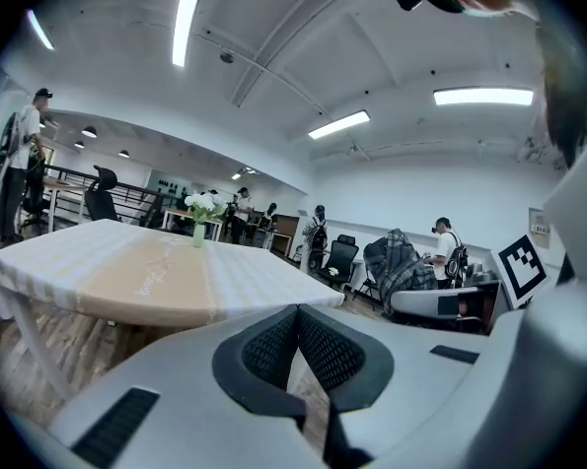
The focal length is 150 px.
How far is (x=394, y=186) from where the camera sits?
8.184ft

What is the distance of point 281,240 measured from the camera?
14.201ft

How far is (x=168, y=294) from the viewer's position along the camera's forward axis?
321 mm

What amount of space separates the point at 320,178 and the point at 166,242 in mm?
3709

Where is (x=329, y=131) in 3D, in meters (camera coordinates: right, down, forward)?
(0.592, -1.733, 2.177)

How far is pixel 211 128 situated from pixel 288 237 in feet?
10.03

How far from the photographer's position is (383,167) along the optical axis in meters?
2.68

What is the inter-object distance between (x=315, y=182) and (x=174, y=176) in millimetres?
4168

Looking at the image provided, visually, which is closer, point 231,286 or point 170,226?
point 231,286

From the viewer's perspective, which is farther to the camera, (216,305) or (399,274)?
(216,305)

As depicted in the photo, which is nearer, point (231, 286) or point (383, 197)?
point (231, 286)

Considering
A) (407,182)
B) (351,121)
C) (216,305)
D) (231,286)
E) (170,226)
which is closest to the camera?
(216,305)

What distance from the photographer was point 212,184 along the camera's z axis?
426.4cm

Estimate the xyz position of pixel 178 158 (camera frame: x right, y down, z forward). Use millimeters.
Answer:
(-3437, -2273, 3514)

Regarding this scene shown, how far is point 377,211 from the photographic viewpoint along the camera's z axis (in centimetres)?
267.4

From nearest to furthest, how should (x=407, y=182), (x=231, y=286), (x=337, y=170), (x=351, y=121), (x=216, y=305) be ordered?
(x=216, y=305) → (x=231, y=286) → (x=351, y=121) → (x=407, y=182) → (x=337, y=170)

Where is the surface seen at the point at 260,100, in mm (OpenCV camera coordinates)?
(-618, -2534, 2208)

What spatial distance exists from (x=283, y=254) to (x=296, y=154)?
8.721 ft

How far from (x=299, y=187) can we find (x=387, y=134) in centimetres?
215.3

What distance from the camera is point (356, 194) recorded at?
3019 millimetres

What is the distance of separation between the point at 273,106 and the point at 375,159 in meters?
2.36

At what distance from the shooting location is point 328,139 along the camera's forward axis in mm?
2901

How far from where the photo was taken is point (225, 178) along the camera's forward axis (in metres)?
4.46
